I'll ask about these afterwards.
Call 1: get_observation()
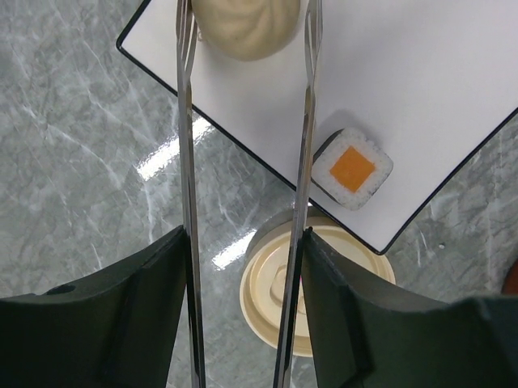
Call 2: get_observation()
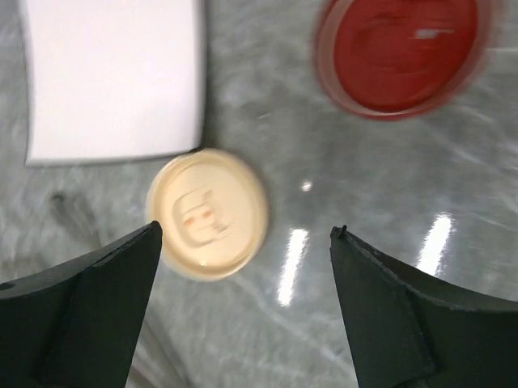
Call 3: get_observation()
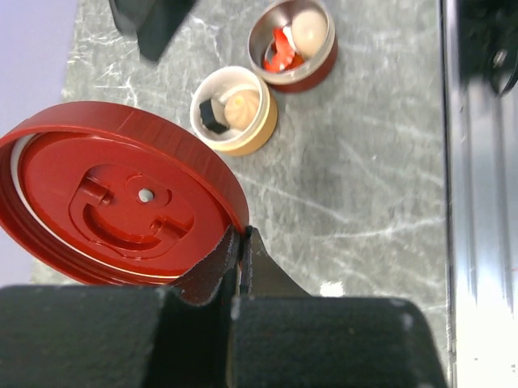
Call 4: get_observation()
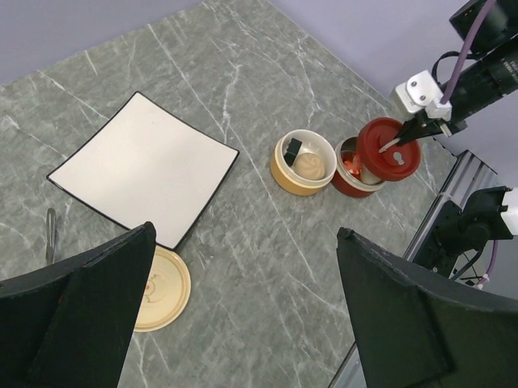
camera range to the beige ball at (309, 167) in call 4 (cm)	56.2
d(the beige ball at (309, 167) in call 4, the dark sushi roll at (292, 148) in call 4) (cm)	4.6
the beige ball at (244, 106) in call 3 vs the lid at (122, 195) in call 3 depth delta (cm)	27.1
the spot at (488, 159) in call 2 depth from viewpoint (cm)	22.9
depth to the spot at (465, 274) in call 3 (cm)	32.6
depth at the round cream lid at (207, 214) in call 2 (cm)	29.8
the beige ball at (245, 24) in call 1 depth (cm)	16.0
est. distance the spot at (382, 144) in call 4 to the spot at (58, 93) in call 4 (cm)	56.5
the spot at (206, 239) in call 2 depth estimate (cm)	29.9
